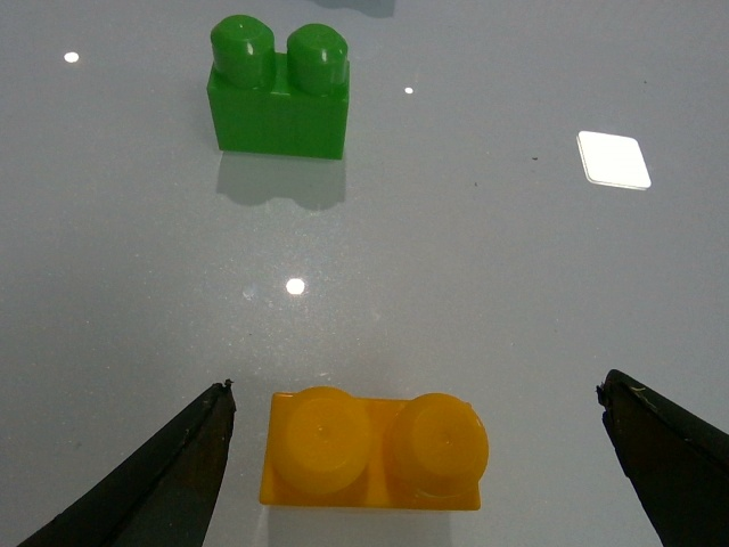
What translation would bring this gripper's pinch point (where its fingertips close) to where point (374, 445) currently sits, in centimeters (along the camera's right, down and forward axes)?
(-0.6, 2.4, 2.4)

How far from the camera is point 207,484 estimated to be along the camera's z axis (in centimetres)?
8.6

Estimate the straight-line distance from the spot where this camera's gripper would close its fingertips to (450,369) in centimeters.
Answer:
9.8

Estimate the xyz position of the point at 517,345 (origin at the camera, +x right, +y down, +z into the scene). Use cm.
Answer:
(6.9, 2.9, 20.5)

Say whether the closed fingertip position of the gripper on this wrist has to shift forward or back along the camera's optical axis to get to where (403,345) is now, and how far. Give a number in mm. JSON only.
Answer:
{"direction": "forward", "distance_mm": 95}

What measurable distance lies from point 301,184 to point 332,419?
0.471 ft

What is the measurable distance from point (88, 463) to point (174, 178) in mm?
131

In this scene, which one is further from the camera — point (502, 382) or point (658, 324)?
point (658, 324)

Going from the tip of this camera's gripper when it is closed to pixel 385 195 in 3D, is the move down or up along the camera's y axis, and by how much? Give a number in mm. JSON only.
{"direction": "up", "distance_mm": 65}

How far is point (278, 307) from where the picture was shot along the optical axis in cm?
19.8

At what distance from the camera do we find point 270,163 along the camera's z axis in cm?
23.4

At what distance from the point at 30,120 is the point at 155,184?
77 mm

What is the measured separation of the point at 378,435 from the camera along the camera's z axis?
0.415ft

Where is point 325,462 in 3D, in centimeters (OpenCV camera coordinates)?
(-1.0, 4.5, 11.1)

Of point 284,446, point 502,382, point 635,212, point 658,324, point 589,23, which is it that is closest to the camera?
point 284,446

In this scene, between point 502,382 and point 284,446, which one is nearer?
point 284,446

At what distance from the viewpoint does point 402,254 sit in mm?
220

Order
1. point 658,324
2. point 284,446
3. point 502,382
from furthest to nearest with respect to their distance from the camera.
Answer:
1. point 658,324
2. point 502,382
3. point 284,446

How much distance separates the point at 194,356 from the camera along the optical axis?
7.25 inches

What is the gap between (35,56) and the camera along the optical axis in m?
0.249

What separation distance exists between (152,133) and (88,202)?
0.163 ft

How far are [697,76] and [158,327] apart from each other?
1.317ft

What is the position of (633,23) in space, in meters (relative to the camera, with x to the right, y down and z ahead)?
(0.215, -0.205, 0.360)

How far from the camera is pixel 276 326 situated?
7.64 inches

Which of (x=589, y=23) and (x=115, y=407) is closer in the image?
(x=115, y=407)

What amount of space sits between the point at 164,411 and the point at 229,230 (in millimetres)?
85

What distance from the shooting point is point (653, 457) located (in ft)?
0.279
